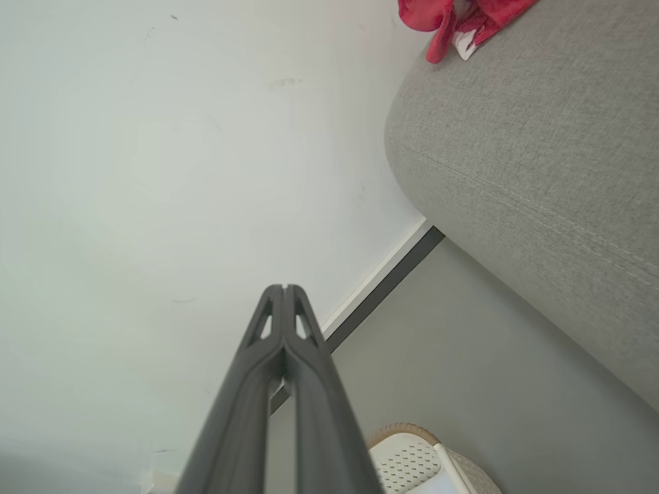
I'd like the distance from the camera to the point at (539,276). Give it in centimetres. 23.9 cm.
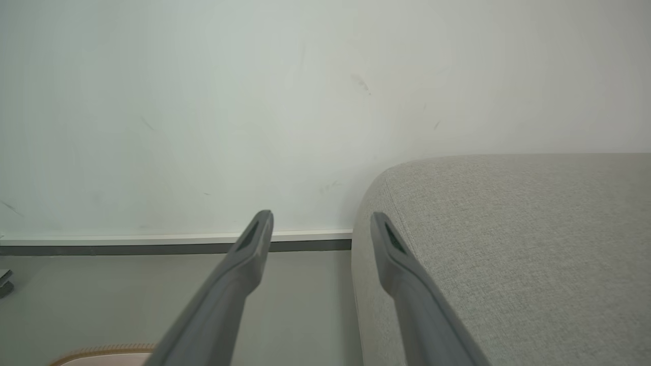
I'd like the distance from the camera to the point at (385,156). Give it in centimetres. 53.9 cm.
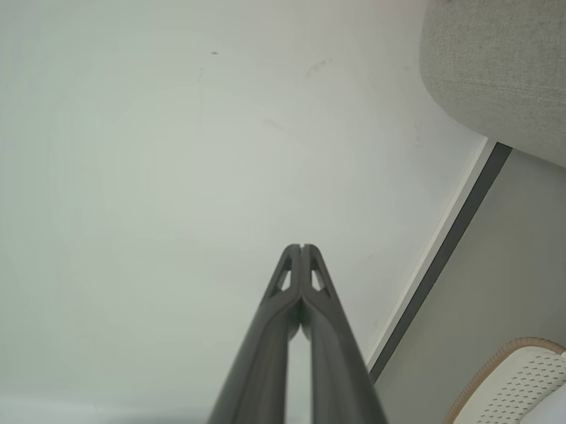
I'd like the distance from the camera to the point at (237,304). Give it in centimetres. 69.9 cm.
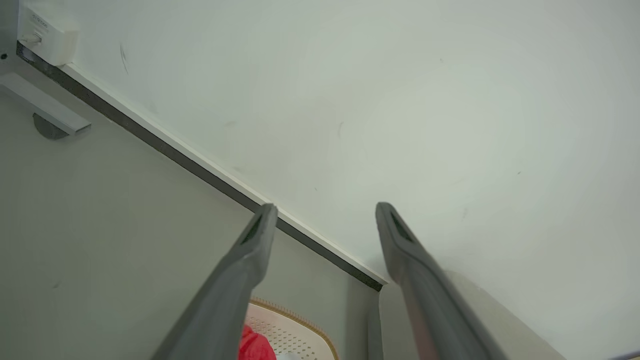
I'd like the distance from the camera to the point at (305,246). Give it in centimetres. 80.5 cm.
